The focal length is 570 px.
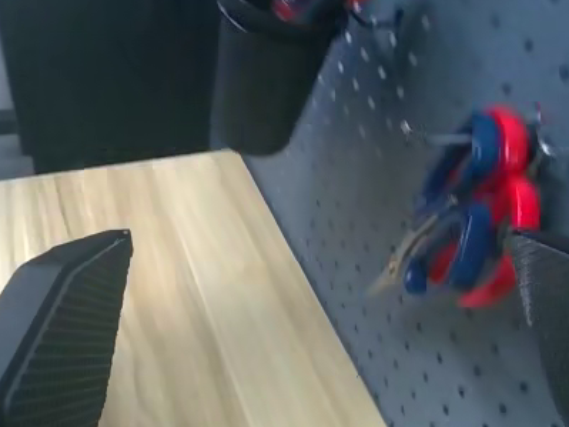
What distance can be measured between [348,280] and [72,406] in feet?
1.282

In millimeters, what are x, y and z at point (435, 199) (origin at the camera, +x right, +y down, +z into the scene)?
(73, -7, 276)

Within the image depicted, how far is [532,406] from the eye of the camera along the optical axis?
0.289 m

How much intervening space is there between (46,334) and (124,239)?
34 millimetres

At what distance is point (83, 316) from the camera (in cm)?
8.0

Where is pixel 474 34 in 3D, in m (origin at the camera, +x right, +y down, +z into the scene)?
(0.096, -0.091, 0.286)

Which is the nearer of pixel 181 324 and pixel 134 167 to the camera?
pixel 181 324

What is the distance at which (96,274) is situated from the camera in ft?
0.280

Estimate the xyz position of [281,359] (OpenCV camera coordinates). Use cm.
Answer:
(-0.3, 11.9, 46.5)

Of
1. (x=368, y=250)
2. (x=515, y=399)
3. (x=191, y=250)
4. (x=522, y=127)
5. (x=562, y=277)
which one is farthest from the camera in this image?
(x=191, y=250)

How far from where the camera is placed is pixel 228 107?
14.67 inches

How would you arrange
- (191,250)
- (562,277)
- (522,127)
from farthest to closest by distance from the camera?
(191,250) > (522,127) > (562,277)

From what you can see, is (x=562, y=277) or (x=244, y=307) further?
(x=244, y=307)

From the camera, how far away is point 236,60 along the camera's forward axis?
339mm

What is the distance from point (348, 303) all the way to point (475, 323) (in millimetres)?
154

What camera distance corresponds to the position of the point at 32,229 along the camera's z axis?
0.513 meters

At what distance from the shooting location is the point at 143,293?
0.487m

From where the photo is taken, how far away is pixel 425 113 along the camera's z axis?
32.9cm

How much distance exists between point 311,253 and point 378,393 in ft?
0.450

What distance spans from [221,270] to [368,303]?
0.151 meters

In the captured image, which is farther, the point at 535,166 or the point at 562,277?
the point at 535,166

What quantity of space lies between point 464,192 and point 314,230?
25.5 centimetres

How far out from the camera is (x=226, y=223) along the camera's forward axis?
0.567 m
